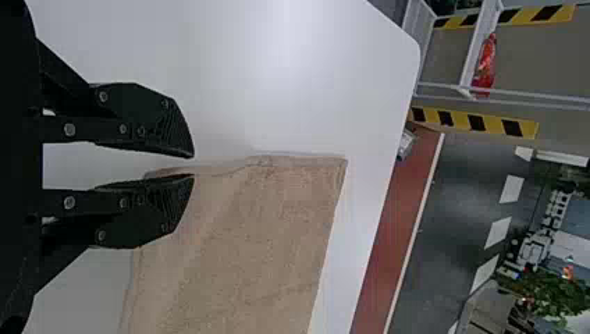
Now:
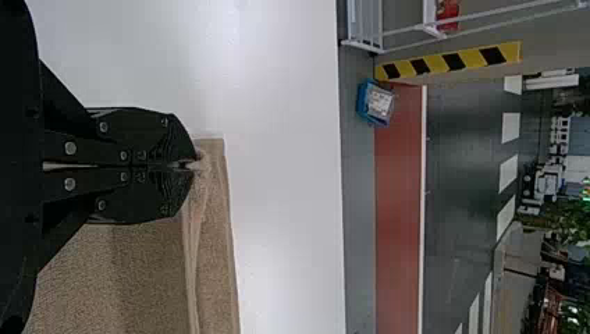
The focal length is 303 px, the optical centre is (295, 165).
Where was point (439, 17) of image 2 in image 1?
[474, 83]
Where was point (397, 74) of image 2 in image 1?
[423, 118]
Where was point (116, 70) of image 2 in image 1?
[292, 128]
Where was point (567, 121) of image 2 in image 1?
[566, 198]
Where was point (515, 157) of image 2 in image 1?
[508, 219]
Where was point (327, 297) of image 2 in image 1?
[348, 295]
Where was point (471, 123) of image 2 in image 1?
[475, 177]
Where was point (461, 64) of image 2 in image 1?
[482, 127]
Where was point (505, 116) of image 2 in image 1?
[509, 178]
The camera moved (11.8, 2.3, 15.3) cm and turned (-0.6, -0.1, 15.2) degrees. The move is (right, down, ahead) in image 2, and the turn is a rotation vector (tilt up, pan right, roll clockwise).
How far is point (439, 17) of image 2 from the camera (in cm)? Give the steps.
Match in image 1: (474, 83)
Lens distortion: small
Without the rotation = (474, 83) rotated by (0.6, 0.1, -15.2) degrees = (447, 35)
Shift in y = 35 - 17 = 18 px
Pixels from centre = 35 - 165 = -130 px
Depth = (focal length · move down - pixels from centre · move ahead) / shift = (303 · 2.3 - (-130) · 15.3) / 18 = (696.9 - (-1989)) / 18 = 2685.9 / 18 = 149.2 cm
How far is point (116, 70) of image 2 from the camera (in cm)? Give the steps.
Match in image 1: (292, 128)
Lens distortion: small
Without the rotation = (292, 128) rotated by (0.6, 0.1, -15.2) degrees = (282, 127)
Shift in x = 282 - 116 = 166 px
Pixels from centre = 282 - 295 = -13 px
Depth = (focal length · move right - pixels from centre · move ahead) / shift = (303 · 11.8 - (-13) · 15.3) / 166 = (3575.4 - (-198.9)) / 166 = 3774.3 / 166 = 22.7 cm
